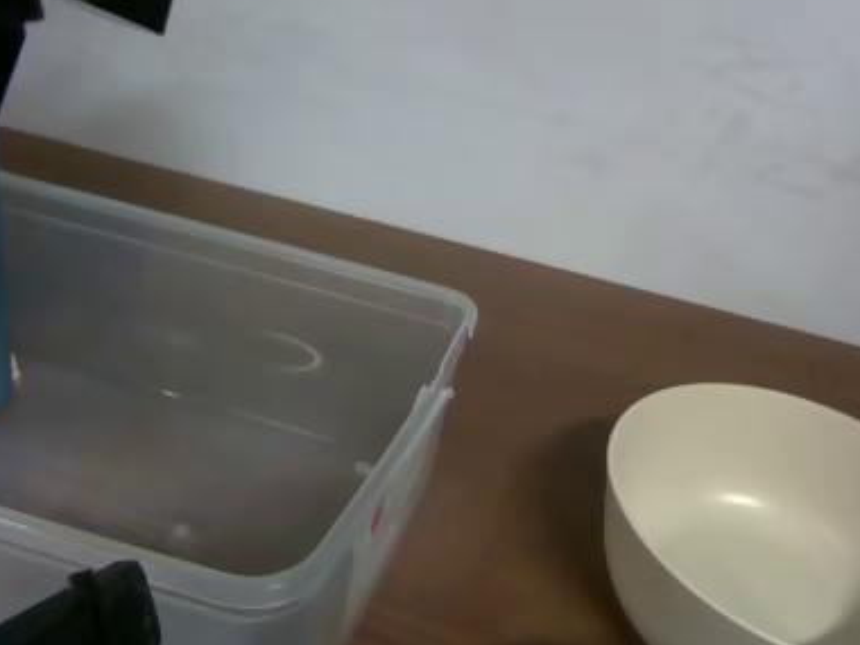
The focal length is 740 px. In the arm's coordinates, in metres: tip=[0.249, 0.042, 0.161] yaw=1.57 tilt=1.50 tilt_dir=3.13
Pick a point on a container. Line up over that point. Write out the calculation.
Container: pixel (293, 587)
Going straight down, the gripper lands: below the picture
Offset right in the picture ≈ -0.042 m
Offset up in the picture ≈ 0.064 m
Picture right, in the arm's axes = (cos(yaw), sin(yaw)) = (cos(1.57), sin(1.57)) = (0.001, 1.000)
Picture up, in the arm's axes = (-sin(yaw), cos(yaw)) = (-1.000, 0.001)
Move = offset right × picture right + offset up × picture up = -0.042 × (0.001, 1.000) + 0.064 × (-1.000, 0.001) = (-0.064, -0.042) m
Target = tip + move = (0.249, 0.042) + (-0.064, -0.042) = (0.185, 0.000) m
Length of the move = √((-0.064)² + (-0.042)²) = 0.077 m
Lined up already (within 0.02 m)? 0.077 ≥ 0.02, so no
